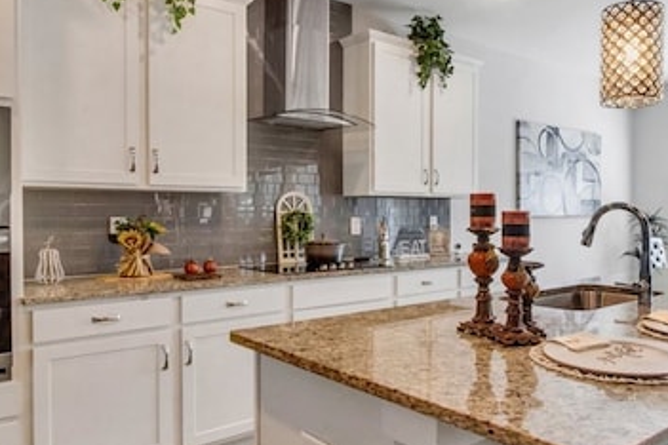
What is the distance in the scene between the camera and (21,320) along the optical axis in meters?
2.55

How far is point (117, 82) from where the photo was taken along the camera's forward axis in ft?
9.92

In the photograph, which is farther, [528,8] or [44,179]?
[528,8]

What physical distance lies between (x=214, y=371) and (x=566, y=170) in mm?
4183

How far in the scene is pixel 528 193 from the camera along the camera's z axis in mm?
5385

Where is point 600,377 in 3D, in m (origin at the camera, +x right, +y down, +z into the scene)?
(0.56, 0.32, 1.19)

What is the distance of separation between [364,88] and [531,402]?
3.14 m

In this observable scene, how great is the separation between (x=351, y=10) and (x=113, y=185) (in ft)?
7.00

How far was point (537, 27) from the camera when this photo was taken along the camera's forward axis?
179 inches

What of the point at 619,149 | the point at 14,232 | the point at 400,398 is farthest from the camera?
the point at 619,149

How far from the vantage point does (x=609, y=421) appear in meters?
0.97

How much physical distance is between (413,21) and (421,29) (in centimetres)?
10

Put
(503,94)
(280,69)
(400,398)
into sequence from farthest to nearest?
(503,94) → (280,69) → (400,398)

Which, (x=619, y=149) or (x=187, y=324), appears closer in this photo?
(x=187, y=324)

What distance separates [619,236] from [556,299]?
4.65 meters

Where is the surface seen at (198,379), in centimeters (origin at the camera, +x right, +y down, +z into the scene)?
(-64, 76, 298)

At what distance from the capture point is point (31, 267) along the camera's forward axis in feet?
10.2

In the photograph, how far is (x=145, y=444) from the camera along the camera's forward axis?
2.83 meters

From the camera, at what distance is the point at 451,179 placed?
4.39m

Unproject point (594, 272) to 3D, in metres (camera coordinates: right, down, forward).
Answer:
(2.78, 0.54, 6.10)

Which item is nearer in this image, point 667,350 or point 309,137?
point 667,350

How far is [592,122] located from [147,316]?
16.9 ft

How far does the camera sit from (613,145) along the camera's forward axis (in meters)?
6.49
